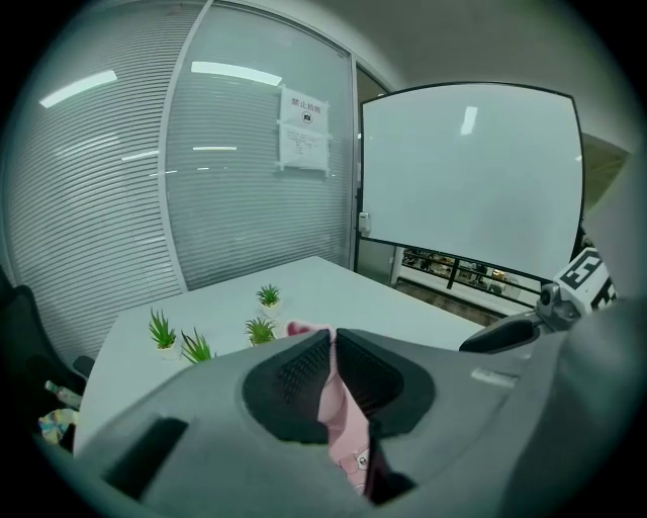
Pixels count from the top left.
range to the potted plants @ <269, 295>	0.402 meters
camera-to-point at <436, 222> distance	0.663 meters
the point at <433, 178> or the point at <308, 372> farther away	the point at <433, 178>
